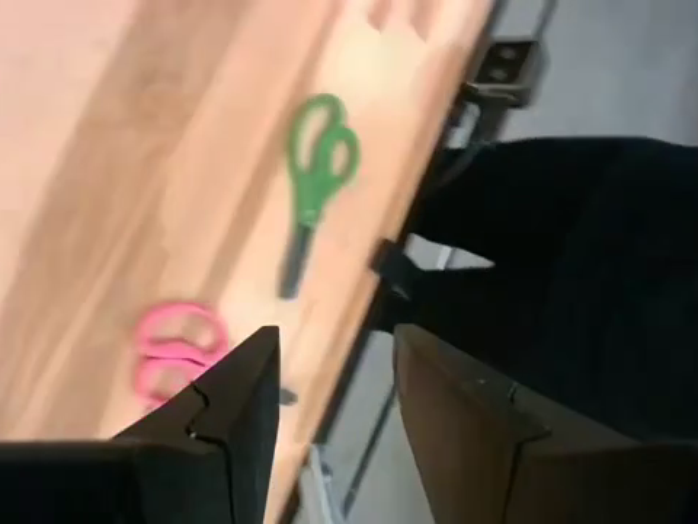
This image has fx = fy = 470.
The pink scissors seen at (179, 350) on the left side of the tool? yes
Robot, how far forward along the tool axis is the green scissors seen at (313, 163) from your fingertips? No need to be exact. approx. 0.19 m
Distance the end effector must still advance to come level with the pink scissors seen at (179, 350)? No need to be exact. approx. 0.13 m
In the wrist image, what vertical offset does the pink scissors seen at (179, 350) have from the end effector's pointing axis? No need to be exact. down 0.07 m
